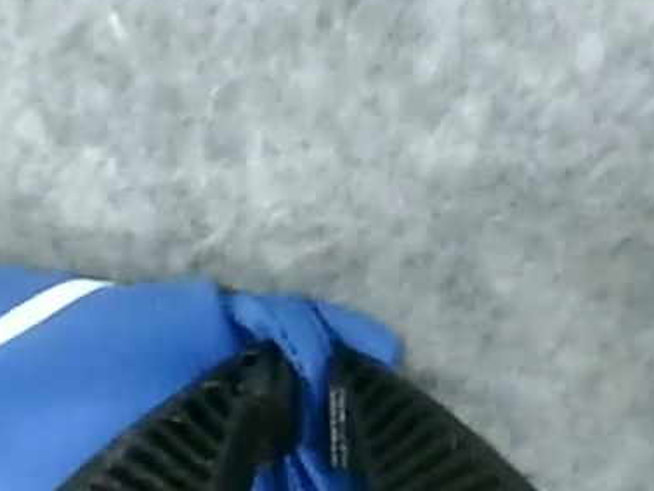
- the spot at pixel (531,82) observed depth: 3.9 inches
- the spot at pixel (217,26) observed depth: 3.9 inches
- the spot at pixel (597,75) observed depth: 3.8 inches
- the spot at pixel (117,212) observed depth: 4.3 inches
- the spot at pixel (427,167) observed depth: 4.1 inches
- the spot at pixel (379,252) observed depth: 4.3 inches
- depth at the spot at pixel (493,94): 3.9 inches
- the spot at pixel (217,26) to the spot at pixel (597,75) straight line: 1.9 inches
